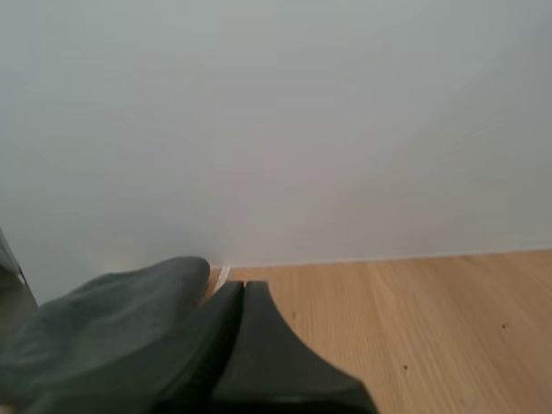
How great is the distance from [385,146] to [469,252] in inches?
6.23

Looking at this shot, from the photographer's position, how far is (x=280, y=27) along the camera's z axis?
388 mm

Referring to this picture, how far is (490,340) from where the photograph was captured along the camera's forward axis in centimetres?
27.7

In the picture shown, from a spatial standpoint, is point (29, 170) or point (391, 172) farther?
point (29, 170)

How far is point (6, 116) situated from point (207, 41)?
29.4 centimetres

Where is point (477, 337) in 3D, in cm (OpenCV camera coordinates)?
(16.6, 10.8, 28.1)

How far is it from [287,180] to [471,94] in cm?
24.4

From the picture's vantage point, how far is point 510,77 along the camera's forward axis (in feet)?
1.271

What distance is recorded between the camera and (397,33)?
0.380 m

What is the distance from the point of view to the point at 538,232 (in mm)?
464

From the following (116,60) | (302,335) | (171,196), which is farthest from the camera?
(171,196)

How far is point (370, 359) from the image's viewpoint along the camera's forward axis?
279 millimetres

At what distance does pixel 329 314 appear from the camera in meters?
0.332

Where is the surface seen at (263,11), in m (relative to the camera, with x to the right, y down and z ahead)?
(-0.013, -0.214, 0.382)

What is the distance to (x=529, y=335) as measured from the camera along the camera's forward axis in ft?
0.908

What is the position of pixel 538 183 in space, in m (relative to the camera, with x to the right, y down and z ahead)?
(0.337, -0.030, 0.438)

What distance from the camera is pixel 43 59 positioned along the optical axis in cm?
42.9

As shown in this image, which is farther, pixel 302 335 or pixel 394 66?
pixel 394 66

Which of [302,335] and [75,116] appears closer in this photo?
[302,335]

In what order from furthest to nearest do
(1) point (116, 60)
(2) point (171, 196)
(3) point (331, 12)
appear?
(2) point (171, 196) > (1) point (116, 60) > (3) point (331, 12)

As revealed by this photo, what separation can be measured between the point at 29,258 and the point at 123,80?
359mm

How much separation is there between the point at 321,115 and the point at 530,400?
0.334 m

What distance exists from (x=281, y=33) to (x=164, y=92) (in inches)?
6.27
